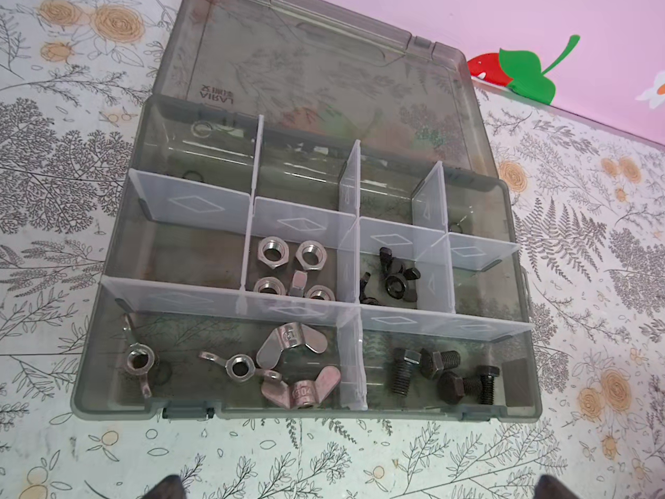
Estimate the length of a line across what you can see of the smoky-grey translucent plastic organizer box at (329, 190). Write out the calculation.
Real size ≈ 30.5 cm
Edges: (124, 189), (507, 191)
Apparent size = √((507 − 124)² + (191 − 189)²) = 383 px
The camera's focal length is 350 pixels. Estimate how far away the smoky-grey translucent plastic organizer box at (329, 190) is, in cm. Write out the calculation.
Distance = focal length × real size ÷ apparent size = 350 × 30.5 ÷ 383 = 27.9 cm
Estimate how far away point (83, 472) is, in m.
0.209
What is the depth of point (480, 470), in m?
0.287
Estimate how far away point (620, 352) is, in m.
0.377
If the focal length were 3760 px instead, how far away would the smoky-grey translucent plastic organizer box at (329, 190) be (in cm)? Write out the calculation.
Distance = focal length × real size ÷ apparent size = 3760 × 30.5 ÷ 383 = 299.4 cm
